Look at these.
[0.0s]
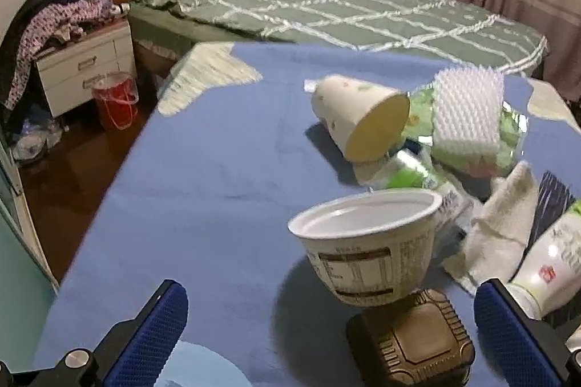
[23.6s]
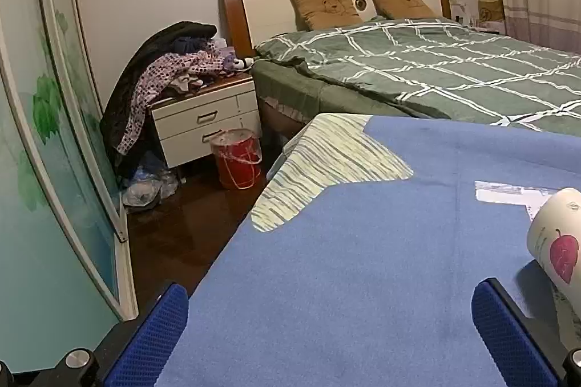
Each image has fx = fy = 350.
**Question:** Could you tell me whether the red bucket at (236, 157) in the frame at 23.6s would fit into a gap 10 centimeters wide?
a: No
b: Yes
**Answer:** a

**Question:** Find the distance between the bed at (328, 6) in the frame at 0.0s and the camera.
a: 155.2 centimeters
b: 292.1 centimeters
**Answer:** a

